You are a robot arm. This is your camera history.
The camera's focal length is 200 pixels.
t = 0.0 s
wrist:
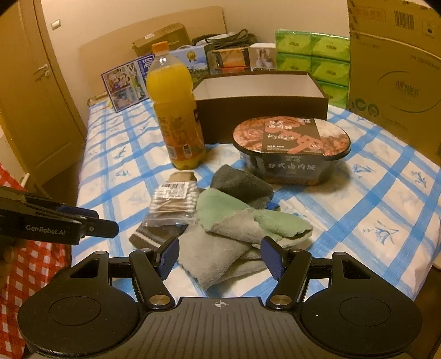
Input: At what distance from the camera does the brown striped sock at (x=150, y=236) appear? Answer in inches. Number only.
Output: 12.3
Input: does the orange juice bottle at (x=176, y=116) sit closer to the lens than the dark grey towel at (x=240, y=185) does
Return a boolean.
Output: false
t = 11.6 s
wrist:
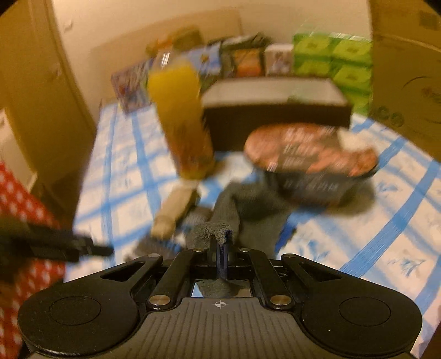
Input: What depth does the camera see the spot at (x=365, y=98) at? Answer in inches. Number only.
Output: 17.7
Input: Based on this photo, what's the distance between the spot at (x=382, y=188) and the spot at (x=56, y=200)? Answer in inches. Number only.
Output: 65.0
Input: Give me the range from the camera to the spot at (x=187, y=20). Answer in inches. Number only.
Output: 51.4
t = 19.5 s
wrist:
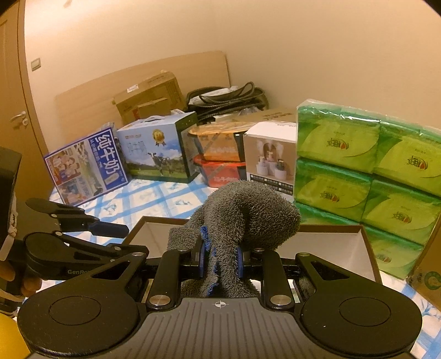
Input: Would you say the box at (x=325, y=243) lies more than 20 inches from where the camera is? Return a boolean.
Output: false
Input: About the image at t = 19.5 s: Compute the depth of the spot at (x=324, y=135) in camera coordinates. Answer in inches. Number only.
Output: 10.8
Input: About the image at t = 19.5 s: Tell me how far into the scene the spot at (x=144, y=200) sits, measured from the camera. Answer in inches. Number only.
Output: 24.0
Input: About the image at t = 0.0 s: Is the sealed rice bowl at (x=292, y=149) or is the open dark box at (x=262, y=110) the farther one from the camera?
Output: open dark box
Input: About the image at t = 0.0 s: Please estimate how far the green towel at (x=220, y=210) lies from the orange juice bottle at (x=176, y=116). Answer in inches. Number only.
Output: 8.2
